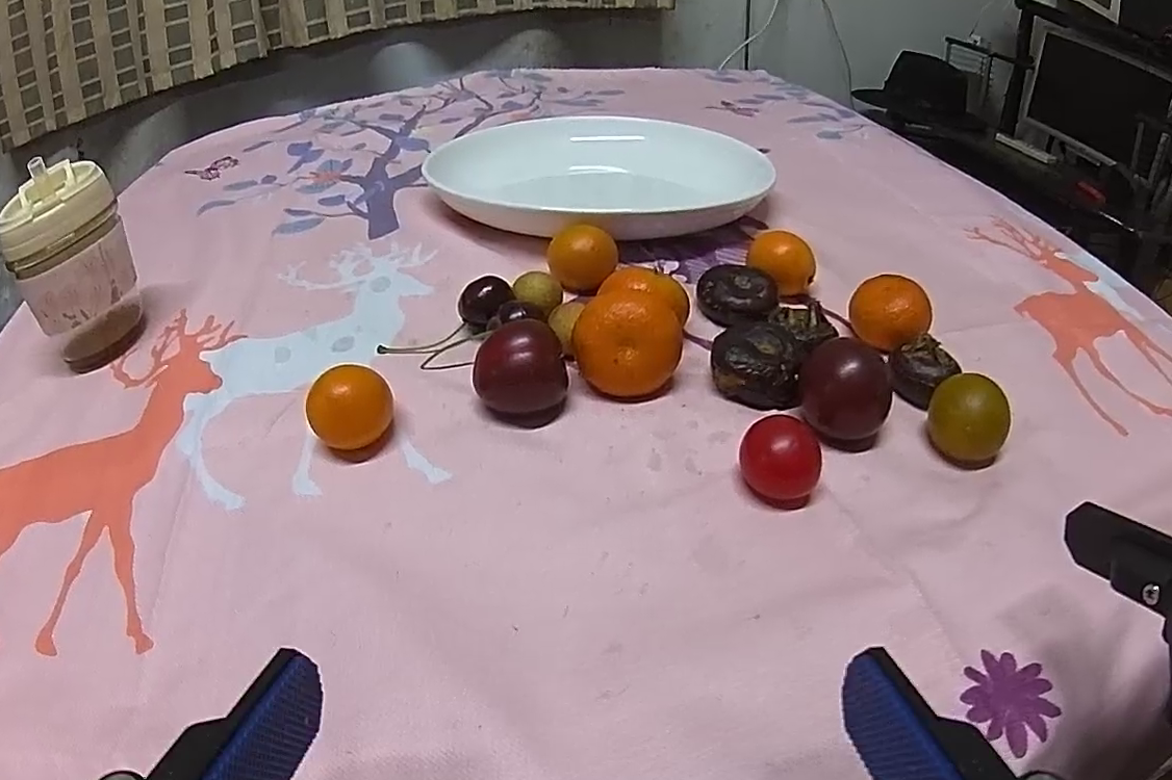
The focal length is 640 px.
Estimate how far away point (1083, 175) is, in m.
0.892
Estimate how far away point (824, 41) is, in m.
1.184
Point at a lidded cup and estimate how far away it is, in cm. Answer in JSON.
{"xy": [70, 263], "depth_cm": 26.6}
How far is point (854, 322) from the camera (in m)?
0.301
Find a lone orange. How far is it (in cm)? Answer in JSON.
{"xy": [348, 406], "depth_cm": 23.7}
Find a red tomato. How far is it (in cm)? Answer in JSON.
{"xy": [780, 461], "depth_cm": 21.6}
